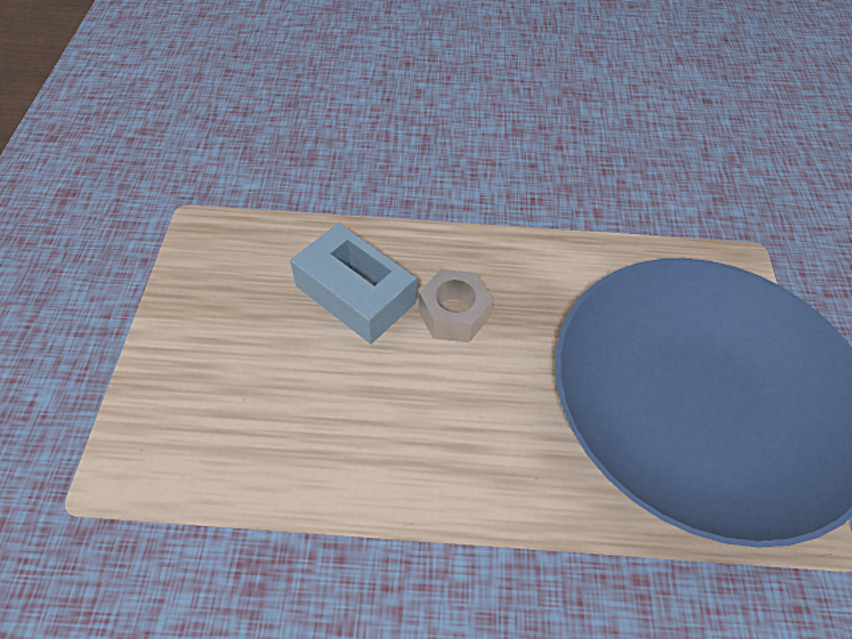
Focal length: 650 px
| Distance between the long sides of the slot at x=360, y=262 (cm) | 1.5 |
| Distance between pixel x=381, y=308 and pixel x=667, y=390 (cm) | 17.3 |
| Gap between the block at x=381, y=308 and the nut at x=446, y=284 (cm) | 0.5 |
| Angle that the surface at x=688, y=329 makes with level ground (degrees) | 24 |
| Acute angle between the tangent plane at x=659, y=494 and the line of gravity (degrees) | 53 |
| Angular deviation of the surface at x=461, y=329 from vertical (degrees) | 2 |
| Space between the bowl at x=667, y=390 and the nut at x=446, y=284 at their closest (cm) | 4.6 |
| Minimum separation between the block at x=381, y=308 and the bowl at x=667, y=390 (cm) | 9.0 |
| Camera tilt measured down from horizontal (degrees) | 56 |
